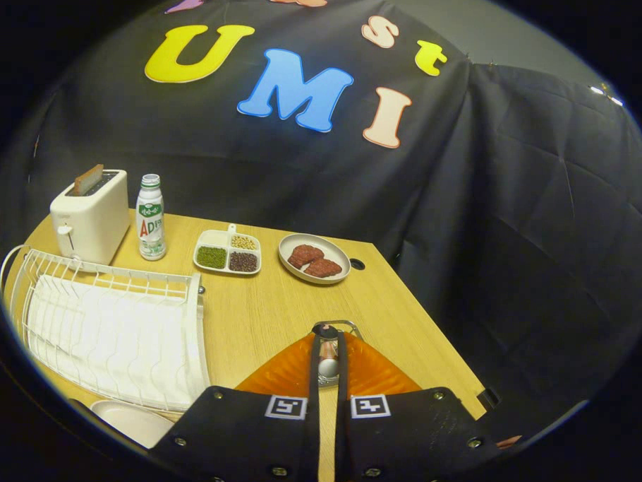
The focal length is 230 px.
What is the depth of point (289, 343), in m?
0.359
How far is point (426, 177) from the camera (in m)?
0.935
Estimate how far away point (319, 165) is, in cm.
76.7
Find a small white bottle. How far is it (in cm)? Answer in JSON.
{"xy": [149, 202], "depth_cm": 30.8}
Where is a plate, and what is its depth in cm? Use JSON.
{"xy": [297, 239], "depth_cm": 62.8}
